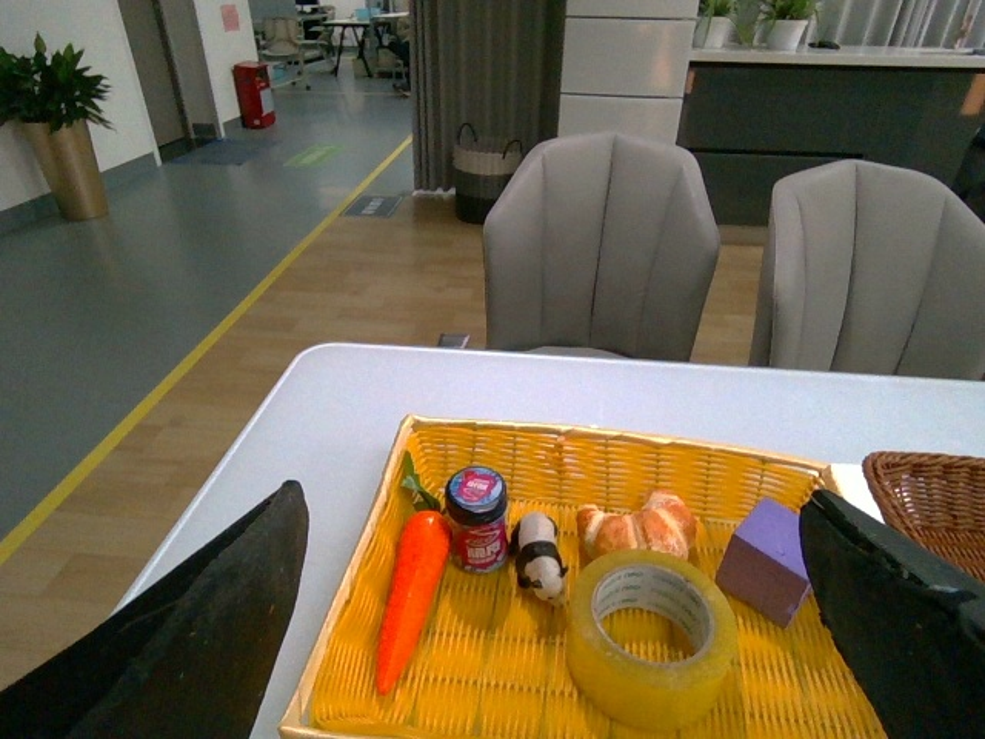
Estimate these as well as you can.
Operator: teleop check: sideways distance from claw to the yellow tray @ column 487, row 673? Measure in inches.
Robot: 0.4 inches to the left
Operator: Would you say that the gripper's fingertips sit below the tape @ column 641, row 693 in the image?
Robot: no
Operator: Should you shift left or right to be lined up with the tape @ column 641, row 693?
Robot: right
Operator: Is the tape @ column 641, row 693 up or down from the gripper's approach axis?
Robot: down
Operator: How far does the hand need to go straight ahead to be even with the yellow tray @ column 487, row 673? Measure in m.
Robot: 0.185 meters
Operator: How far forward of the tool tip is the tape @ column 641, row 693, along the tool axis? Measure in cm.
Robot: 14.8 centimeters
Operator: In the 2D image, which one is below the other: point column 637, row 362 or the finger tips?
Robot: the finger tips
